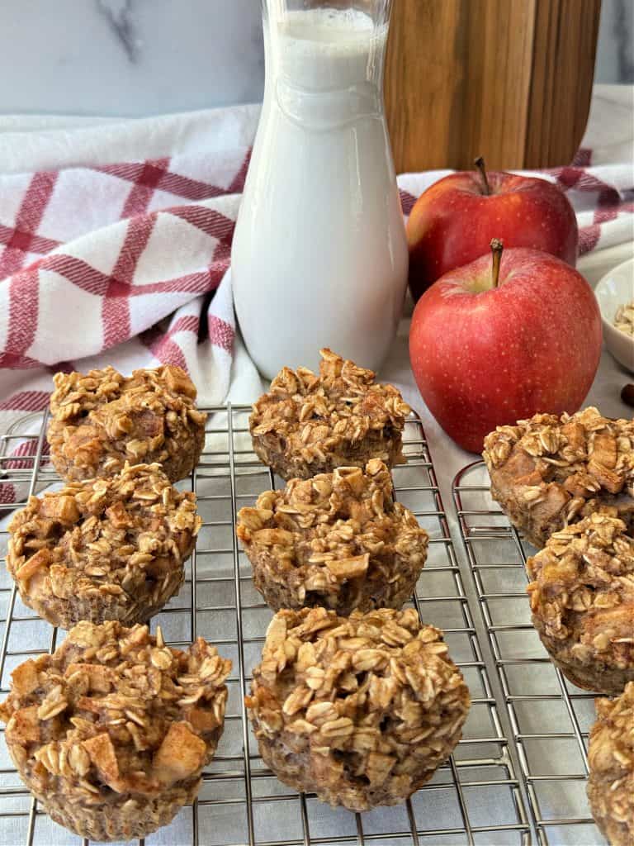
Q: Of the baked oatmeal muffin seen at (x=355, y=705) and the red apple seen at (x=503, y=343), which is a longer way from the camera?
1) the red apple 2) the baked oatmeal muffin
A: 1) the red apple
Q: Of the point at (x=320, y=521) and the point at (x=316, y=294), which is a longer way from the camera?
1) the point at (x=320, y=521) 2) the point at (x=316, y=294)
A: 2) the point at (x=316, y=294)
Q: Of the point at (x=96, y=103) and the white milk seen at (x=320, y=200), which is a longer way from the camera?
1) the white milk seen at (x=320, y=200) 2) the point at (x=96, y=103)
A: 2) the point at (x=96, y=103)
Q: Give me the depth of the point at (x=511, y=396).
1) 686 millimetres 2) 1252 millimetres
A: 1) 686 millimetres
Q: Judging from the image, how far is the point at (x=320, y=521) from the baked oatmeal muffin seen at (x=355, y=705)?
1) 87 millimetres 2) 221 millimetres 3) 139 millimetres 4) 353 millimetres
A: 1) 87 millimetres
